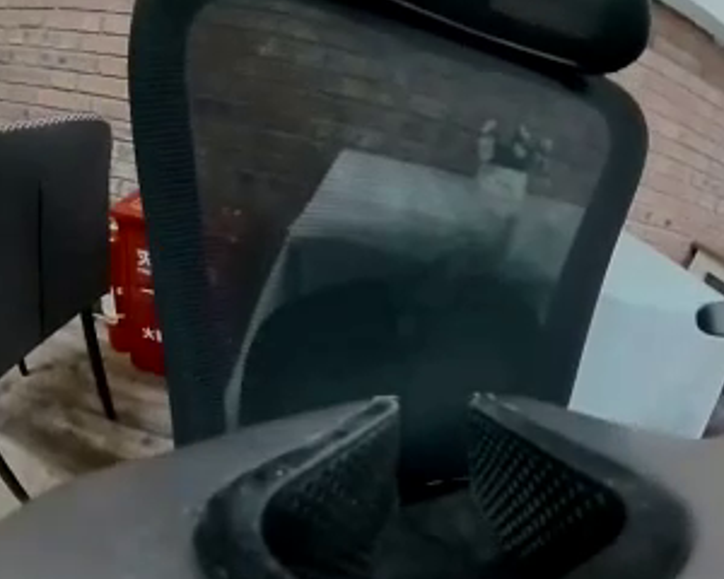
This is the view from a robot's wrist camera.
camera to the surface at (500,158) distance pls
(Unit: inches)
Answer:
About 11.6 inches.
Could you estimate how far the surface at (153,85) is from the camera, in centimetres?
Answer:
It's roughly 20.5 centimetres from the lens.
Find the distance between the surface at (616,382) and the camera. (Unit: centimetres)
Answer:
It's about 49.4 centimetres away.
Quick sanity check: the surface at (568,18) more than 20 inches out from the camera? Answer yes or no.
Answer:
No
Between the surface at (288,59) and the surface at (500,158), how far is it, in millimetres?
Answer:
Just about 199 millimetres.
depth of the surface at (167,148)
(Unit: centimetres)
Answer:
22.4 centimetres, roughly.
